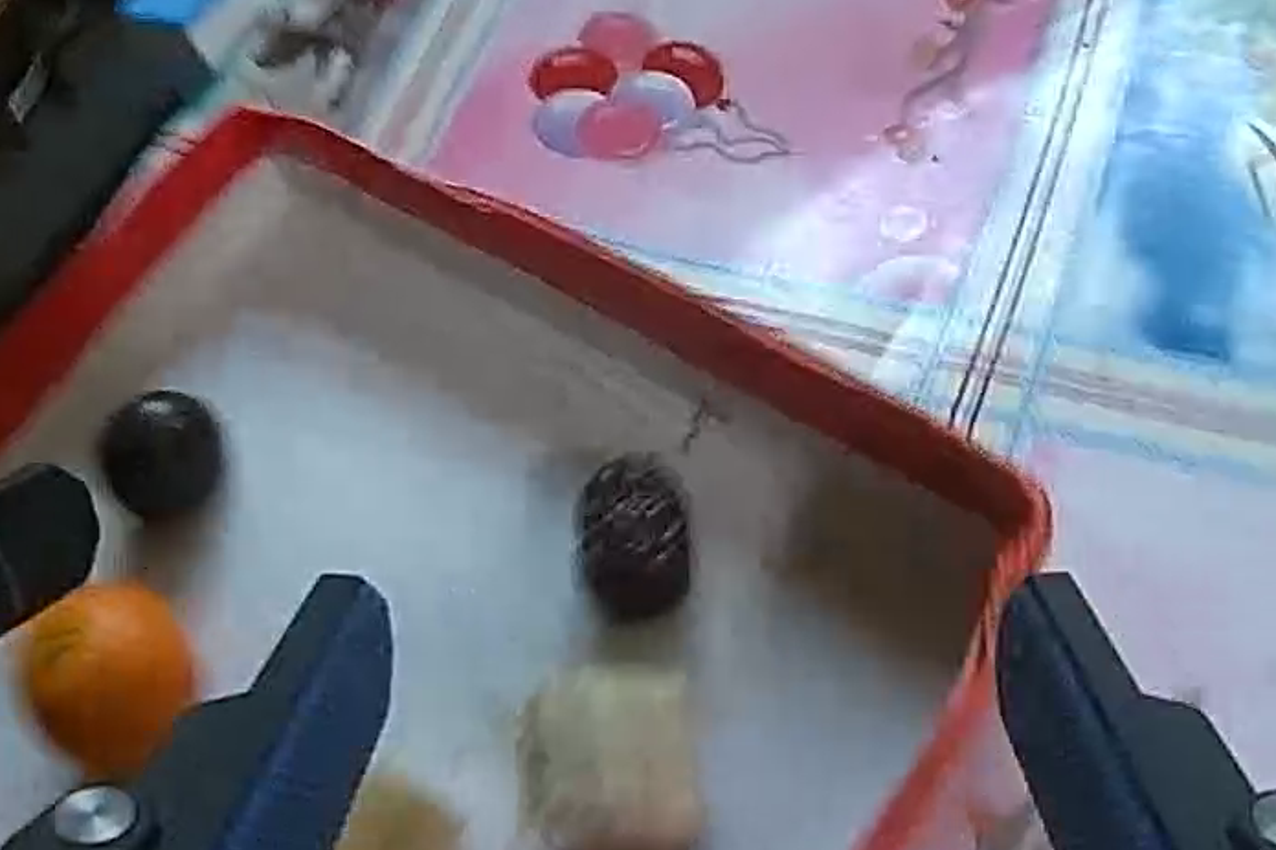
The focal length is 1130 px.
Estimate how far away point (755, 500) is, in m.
0.192
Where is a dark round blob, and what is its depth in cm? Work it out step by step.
Position in the image: (634, 513)
Opposite edges: (628, 456), (639, 619)
Size in the image = sqrt((639 - 628)^2 + (619 - 456)^2) = 163 px
Physical size: about 2.7 cm
Depth = focal length * physical size / size in the image = 1130 * 2.7 / 163 = 18.7 cm
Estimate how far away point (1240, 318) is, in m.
0.194
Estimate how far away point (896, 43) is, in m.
0.256
